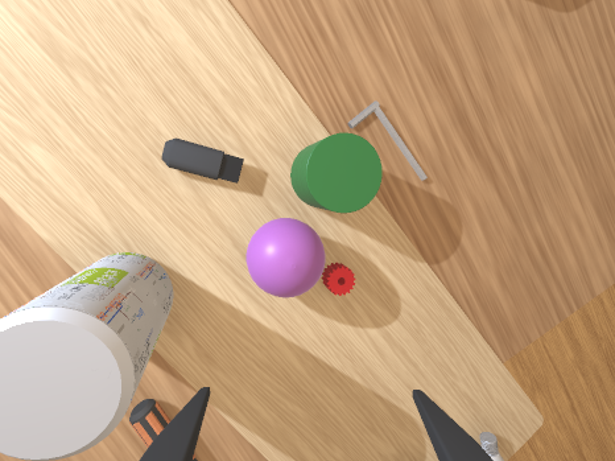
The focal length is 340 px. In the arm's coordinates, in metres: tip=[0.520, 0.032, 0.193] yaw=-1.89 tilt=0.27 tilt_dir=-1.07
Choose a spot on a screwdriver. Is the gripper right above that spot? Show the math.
Screwdriver: at (149, 427)
Spot straight below the gripper: (267, 288)
Error right in the image: about -0.088 m
Error up in the image: about -0.093 m
Image right, in the arm's axes = (cos(yaw), sin(yaw)) = (cos(-1.89), sin(-1.89)) = (-0.314, -0.949)
Image up, in the arm's axes = (-sin(yaw), cos(yaw)) = (0.949, -0.314)
Move = error right * image right + error up * image up = -0.088 * (-0.314, -0.949) + (-0.093) * (0.949, -0.314) = (-0.061, 0.113) m
New position = tip + move = (0.520, 0.032) + (-0.061, 0.113) = (0.459, 0.145) m
Length of the move = sqrt((-0.061)^2 + 0.113^2) = 0.128 m
Lined up (within 0.02 m)? 0.128 >= 0.02, so no
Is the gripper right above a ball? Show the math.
Ball: at (285, 258)
Spot straight below the gripper: (267, 288)
Error right in the image: about 0.005 m
Error up in the image: about 0.037 m
Image right, in the arm's axes = (cos(yaw), sin(yaw)) = (cos(-1.89), sin(-1.89)) = (-0.314, -0.949)
Image up, in the arm's axes = (-sin(yaw), cos(yaw)) = (0.949, -0.314)
Move = error right * image right + error up * image up = 0.005 * (-0.314, -0.949) + 0.037 * (0.949, -0.314) = (0.034, -0.016) m
New position = tip + move = (0.520, 0.032) + (0.034, -0.016) = (0.554, 0.016) m
Length of the move = sqrt(0.034^2 + (-0.016)^2) = 0.038 m
Lined up (within 0.02 m)? 0.038 >= 0.02, so no
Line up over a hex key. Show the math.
Hex key: at (391, 132)
Spot straight below the gripper: (267, 288)
Error right in the image: about 0.102 m
Error up in the image: about 0.127 m
Image right, in the arm's axes = (cos(yaw), sin(yaw)) = (cos(-1.89), sin(-1.89)) = (-0.314, -0.949)
Image up, in the arm's axes = (-sin(yaw), cos(yaw)) = (0.949, -0.314)
Move = error right * image right + error up * image up = 0.102 * (-0.314, -0.949) + 0.127 * (0.949, -0.314) = (0.088, -0.137) m
New position = tip + move = (0.520, 0.032) + (0.088, -0.137) = (0.608, -0.105) m
Length of the move = sqrt(0.088^2 + (-0.137)^2) = 0.163 m
Lined up already (within 0.02 m)? 0.163 >= 0.02, so no
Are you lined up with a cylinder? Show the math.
Cylinder: at (337, 173)
Spot straight below the gripper: (267, 288)
Error right in the image: about 0.038 m
Error up in the image: about 0.092 m
Image right, in the arm's axes = (cos(yaw), sin(yaw)) = (cos(-1.89), sin(-1.89)) = (-0.314, -0.949)
Image up, in the arm's axes = (-sin(yaw), cos(yaw)) = (0.949, -0.314)
Move = error right * image right + error up * image up = 0.038 * (-0.314, -0.949) + 0.092 * (0.949, -0.314) = (0.075, -0.065) m
New position = tip + move = (0.520, 0.032) + (0.075, -0.065) = (0.595, -0.033) m
Length of the move = sqrt(0.075^2 + (-0.065)^2) = 0.099 m
Lined up (within 0.02 m)? 0.099 >= 0.02, so no
